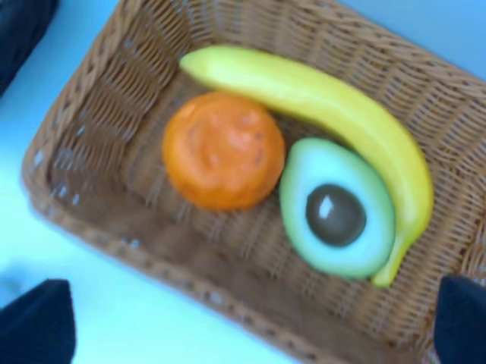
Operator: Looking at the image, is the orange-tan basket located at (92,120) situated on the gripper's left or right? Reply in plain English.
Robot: I'm going with left.
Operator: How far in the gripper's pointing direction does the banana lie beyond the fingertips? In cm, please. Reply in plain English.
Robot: I'd say 17.8cm.
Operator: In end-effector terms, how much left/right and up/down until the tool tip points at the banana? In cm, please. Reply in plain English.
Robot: 4.2cm right and 1.8cm up to line up with the banana.
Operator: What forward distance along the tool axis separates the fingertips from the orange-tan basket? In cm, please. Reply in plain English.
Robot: 16.6cm from the fingertips.
